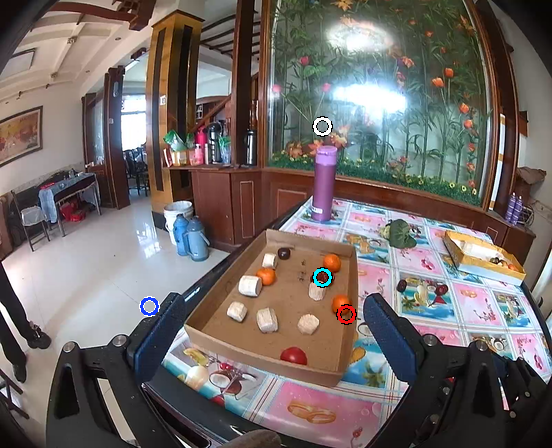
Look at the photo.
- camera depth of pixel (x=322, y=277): 35.4 centimeters
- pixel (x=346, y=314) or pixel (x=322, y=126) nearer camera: pixel (x=346, y=314)
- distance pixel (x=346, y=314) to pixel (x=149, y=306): 138.2 centimeters
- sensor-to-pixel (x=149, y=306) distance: 120.3 centimeters
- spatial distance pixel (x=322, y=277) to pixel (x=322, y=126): 131.8 centimeters
